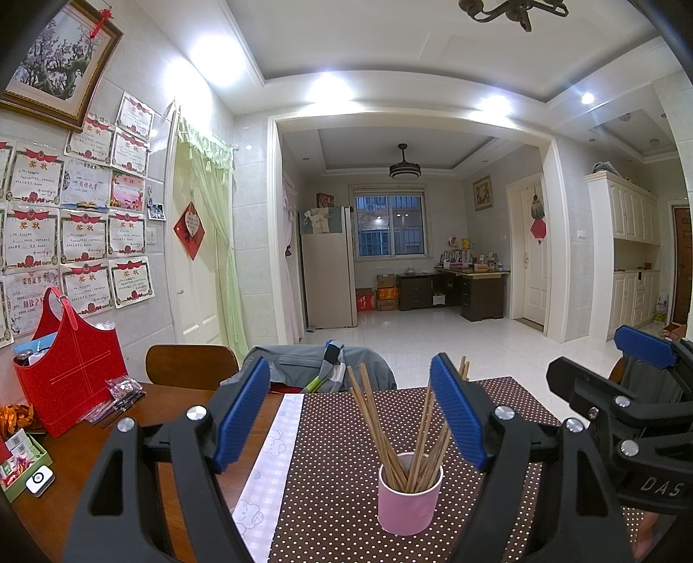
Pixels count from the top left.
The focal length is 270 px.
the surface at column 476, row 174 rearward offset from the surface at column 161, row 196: 2.86 m.
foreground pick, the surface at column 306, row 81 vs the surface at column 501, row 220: The surface at column 306, row 81.
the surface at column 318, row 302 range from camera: 3.48 m.
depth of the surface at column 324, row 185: 4.14 m.
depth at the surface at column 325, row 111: 2.03 m.
